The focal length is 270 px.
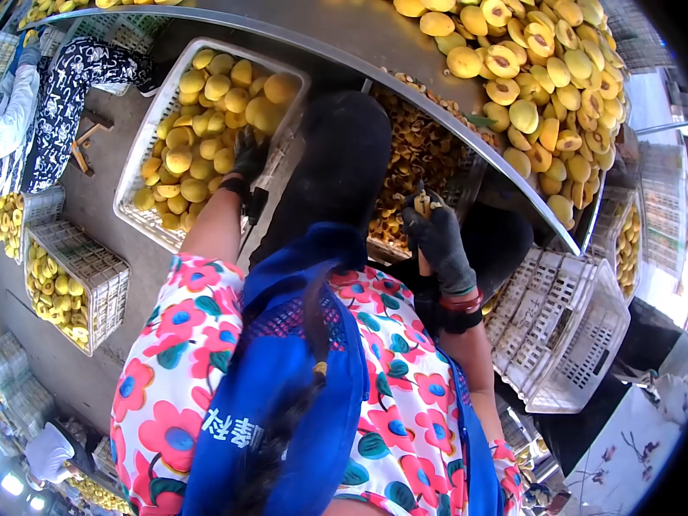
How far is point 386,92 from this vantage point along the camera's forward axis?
58.4 centimetres

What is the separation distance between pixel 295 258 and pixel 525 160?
0.486m

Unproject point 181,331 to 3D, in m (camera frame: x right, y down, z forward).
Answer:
(-0.131, 0.061, 0.181)

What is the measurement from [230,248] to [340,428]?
301mm

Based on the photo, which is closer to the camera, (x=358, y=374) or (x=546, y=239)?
(x=358, y=374)

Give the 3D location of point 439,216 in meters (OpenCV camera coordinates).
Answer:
(0.128, -0.055, 0.335)

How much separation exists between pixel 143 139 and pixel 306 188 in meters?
0.509

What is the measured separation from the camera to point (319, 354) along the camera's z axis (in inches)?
7.81

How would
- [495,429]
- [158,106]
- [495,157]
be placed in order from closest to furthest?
1. [495,429]
2. [495,157]
3. [158,106]

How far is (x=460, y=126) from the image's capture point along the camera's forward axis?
0.370 metres

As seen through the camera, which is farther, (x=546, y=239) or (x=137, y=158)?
(x=546, y=239)

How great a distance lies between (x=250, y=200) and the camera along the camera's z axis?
0.450 metres

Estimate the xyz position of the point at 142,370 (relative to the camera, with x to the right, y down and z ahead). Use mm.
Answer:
(-139, 82, 134)

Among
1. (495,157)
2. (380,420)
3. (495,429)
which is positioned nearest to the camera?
(380,420)

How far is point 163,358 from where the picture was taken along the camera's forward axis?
148 mm

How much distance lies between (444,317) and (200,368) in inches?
12.77

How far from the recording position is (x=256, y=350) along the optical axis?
0.193 metres

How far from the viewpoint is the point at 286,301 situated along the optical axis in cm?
27.4

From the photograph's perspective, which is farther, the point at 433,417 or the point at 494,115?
the point at 494,115

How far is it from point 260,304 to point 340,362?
0.412 feet

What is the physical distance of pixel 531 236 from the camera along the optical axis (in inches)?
16.73

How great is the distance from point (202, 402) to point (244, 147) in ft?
1.704

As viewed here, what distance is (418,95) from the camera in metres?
0.350
